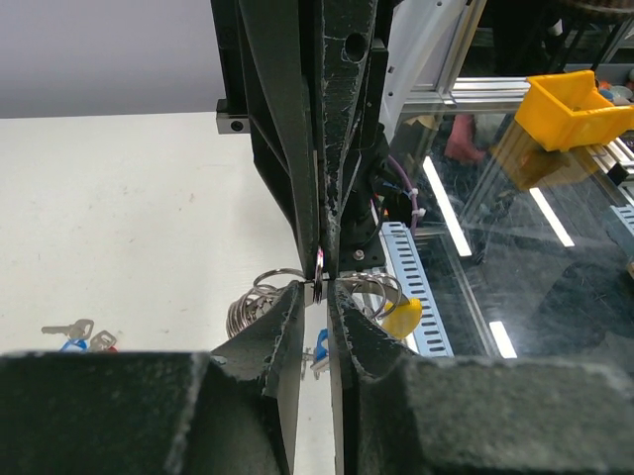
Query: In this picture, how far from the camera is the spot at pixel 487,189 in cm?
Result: The spot at pixel 487,189 sits about 60.1 centimeters away.
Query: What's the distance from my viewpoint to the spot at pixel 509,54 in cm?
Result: Roughly 193.3 centimeters.
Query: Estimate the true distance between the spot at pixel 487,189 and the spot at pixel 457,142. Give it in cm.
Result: Roughly 11.4 centimeters in a straight line.
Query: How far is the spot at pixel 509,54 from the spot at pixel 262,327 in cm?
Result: 229.2 centimeters
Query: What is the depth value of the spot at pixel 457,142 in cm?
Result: Roughly 66.8 centimeters from the viewpoint.
